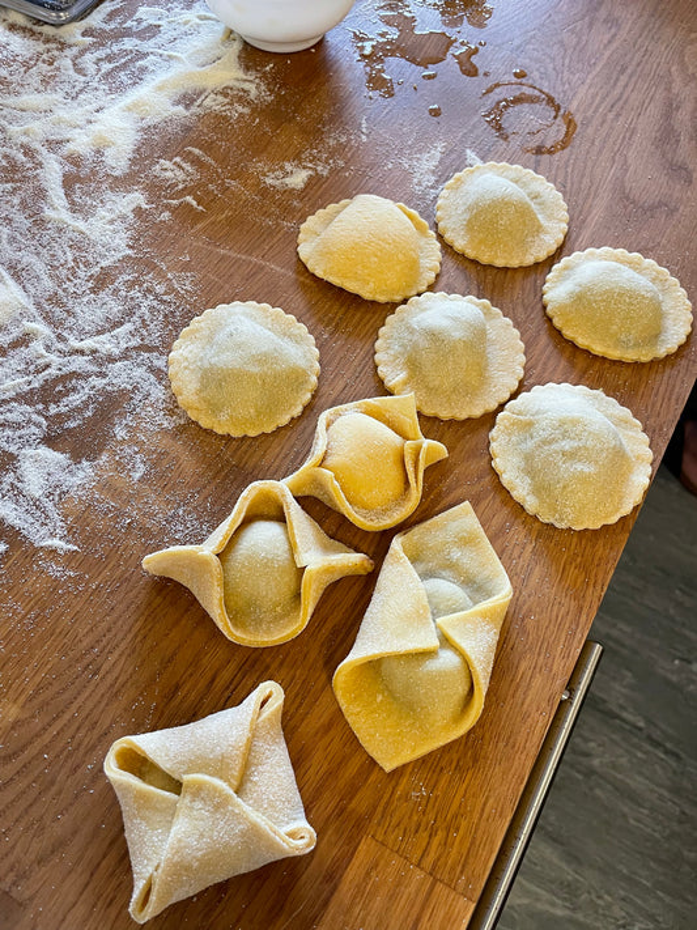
the round ravioli located at (572, 455) real width - 6.8 cm
dist the folded pasta shape located at (425, 641) to the round ravioli located at (572, 455) - 10.7 cm
length estimate for the folded pasta shape located at (425, 641) - 10.3 cm
